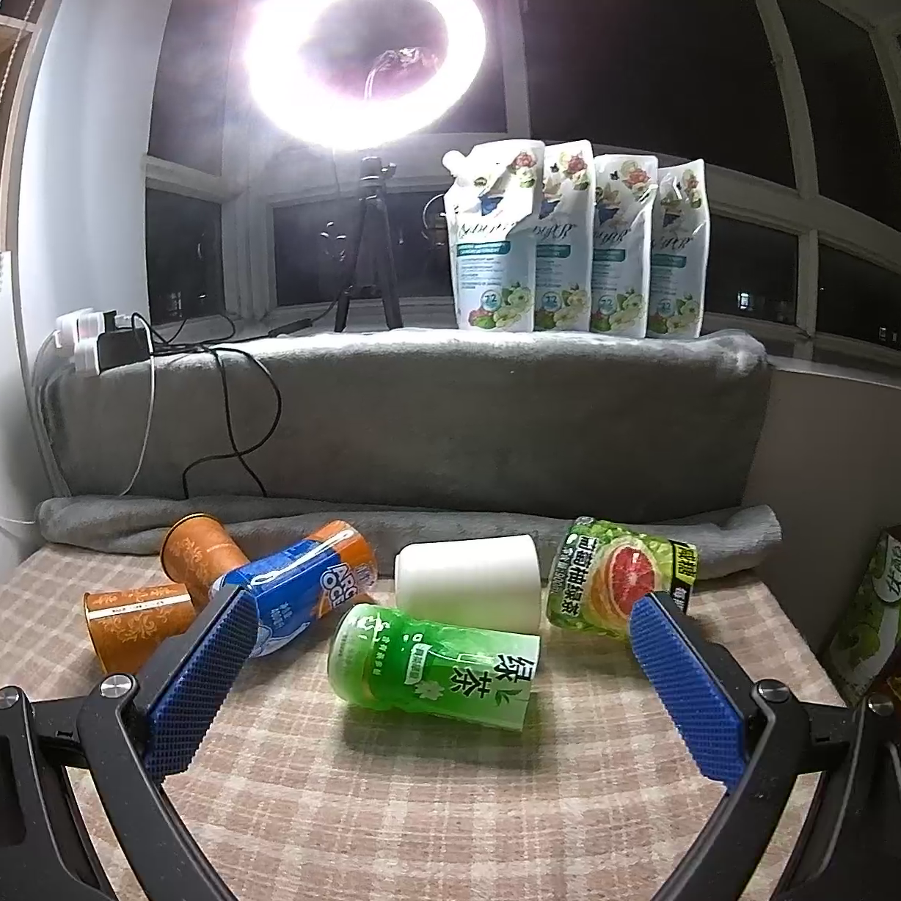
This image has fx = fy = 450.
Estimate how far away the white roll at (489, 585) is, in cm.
29.3
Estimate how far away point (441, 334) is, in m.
0.387
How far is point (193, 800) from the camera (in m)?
0.174
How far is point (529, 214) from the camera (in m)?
0.408
